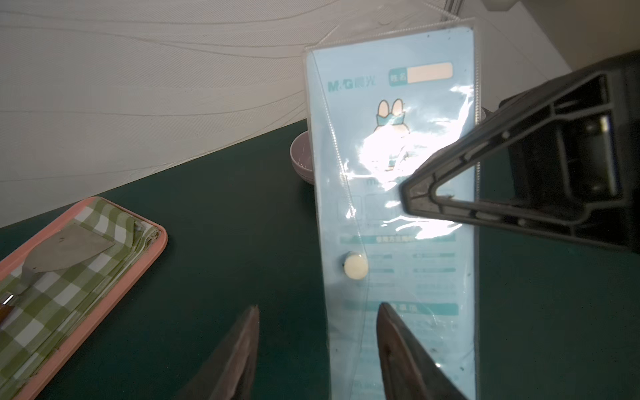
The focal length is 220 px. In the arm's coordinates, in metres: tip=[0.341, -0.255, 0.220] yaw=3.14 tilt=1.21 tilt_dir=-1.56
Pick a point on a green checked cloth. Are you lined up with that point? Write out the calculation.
Green checked cloth: pixel (67, 292)
Spot straight below the gripper: (327, 376)
Error right in the picture: about -0.357 m
Error up in the picture: about 0.090 m
Picture right, in the arm's axes = (cos(yaw), sin(yaw)) = (cos(3.14), sin(3.14)) = (-1.000, 0.002)
Picture up, in the arm's axes = (-sin(yaw), cos(yaw)) = (-0.002, -1.000)
Move = error right * picture right + error up * picture up = -0.357 * (-1.000, 0.002) + 0.090 * (-0.002, -1.000) = (0.357, -0.091) m
Target = tip + move = (0.341, -0.255) + (0.357, -0.091) = (0.698, -0.346) m
Length of the move = sqrt(0.357^2 + (-0.091)^2) = 0.368 m
Lined up (within 0.02 m)? 0.368 >= 0.02, so no
